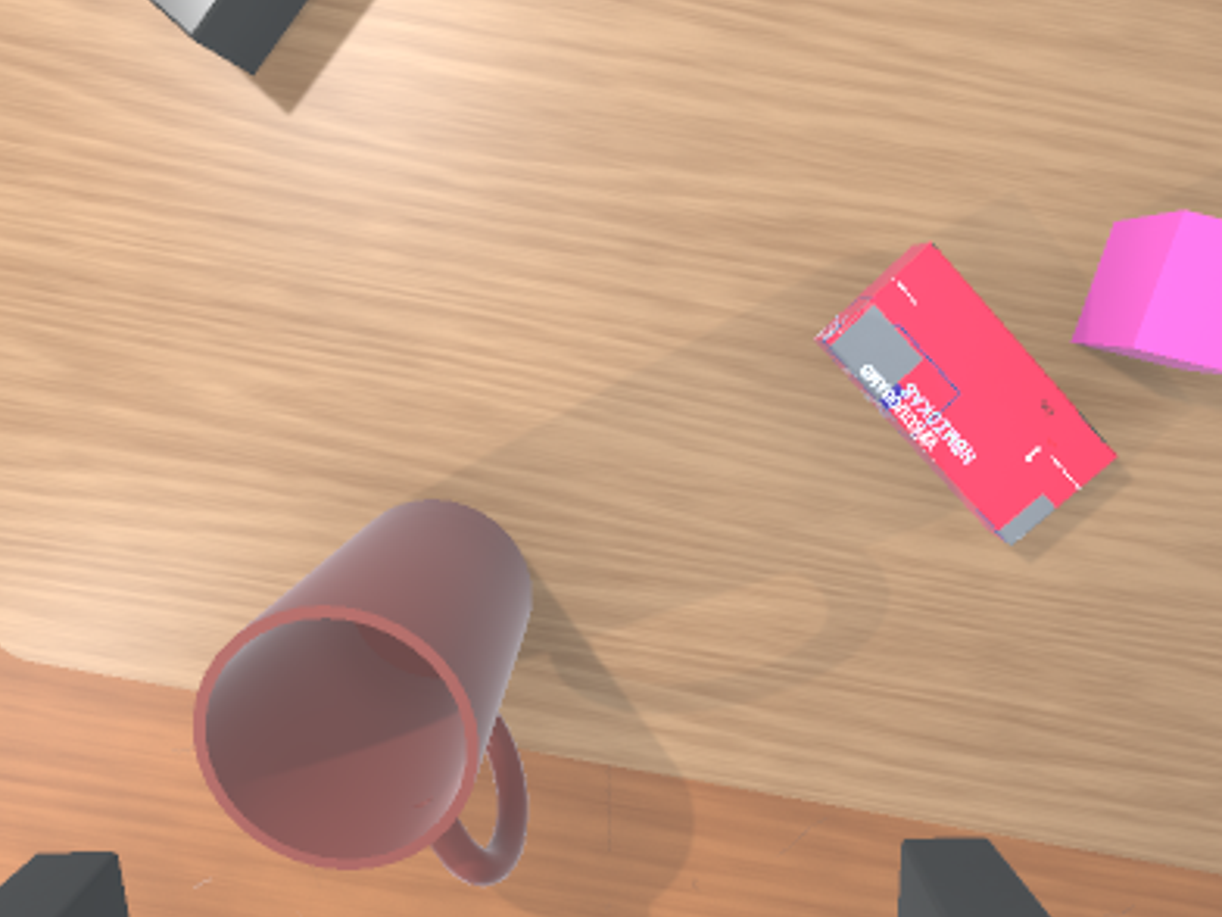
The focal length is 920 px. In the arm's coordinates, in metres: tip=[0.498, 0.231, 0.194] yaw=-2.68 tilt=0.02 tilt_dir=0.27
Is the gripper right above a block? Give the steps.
Block: pixel (1192, 291)
Going straight down, the gripper lands at: (595, 486)
Error right in the image ≈ 0.169 m
Error up in the image ≈ 0.059 m
Image right, in the arm's axes = (cos(yaw), sin(yaw)) = (cos(-2.68), sin(-2.68)) = (-0.895, -0.445)
Image up, in the arm's axes = (-sin(yaw), cos(yaw)) = (0.445, -0.895)
Move = error right * image right + error up * image up = 0.169 * (-0.895, -0.445) + 0.059 * (0.445, -0.895) = (-0.125, -0.128) m
Target = tip + move = (0.498, 0.231) + (-0.125, -0.128) = (0.373, 0.103) m
Length of the move = sqrt((-0.125)^2 + (-0.128)^2) = 0.179 m
Lined up (within 0.02 m)? 0.179 >= 0.02, so no
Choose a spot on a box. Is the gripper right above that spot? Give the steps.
Box: pixel (964, 394)
Going straight down, the gripper lands at: (595, 486)
Error right in the image ≈ 0.114 m
Error up in the image ≈ 0.030 m
Image right, in the arm's axes = (cos(yaw), sin(yaw)) = (cos(-2.68), sin(-2.68)) = (-0.895, -0.445)
Image up, in the arm's axes = (-sin(yaw), cos(yaw)) = (0.445, -0.895)
Move = error right * image right + error up * image up = 0.114 * (-0.895, -0.445) + 0.030 * (0.445, -0.895) = (-0.089, -0.078) m
Target = tip + move = (0.498, 0.231) + (-0.089, -0.078) = (0.409, 0.153) m
Length of the move = sqrt((-0.089)^2 + (-0.078)^2) = 0.118 m
Lined up (within 0.02 m)? 0.118 >= 0.02, so no
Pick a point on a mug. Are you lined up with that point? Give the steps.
Mug: pixel (372, 712)
Going straight down, the gripper lands at: (595, 486)
Error right in the image ≈ -0.072 m
Error up in the image ≈ -0.064 m
Image right, in the arm's axes = (cos(yaw), sin(yaw)) = (cos(-2.68), sin(-2.68)) = (-0.895, -0.445)
Image up, in the arm's axes = (-sin(yaw), cos(yaw)) = (0.445, -0.895)
Move = error right * image right + error up * image up = -0.072 * (-0.895, -0.445) + (-0.064) * (0.445, -0.895) = (0.036, 0.089) m
Target = tip + move = (0.498, 0.231) + (0.036, 0.089) = (0.534, 0.320) m
Length of the move = sqrt(0.036^2 + 0.089^2) = 0.096 m
Lined up (within 0.02 m)? 0.096 >= 0.02, so no
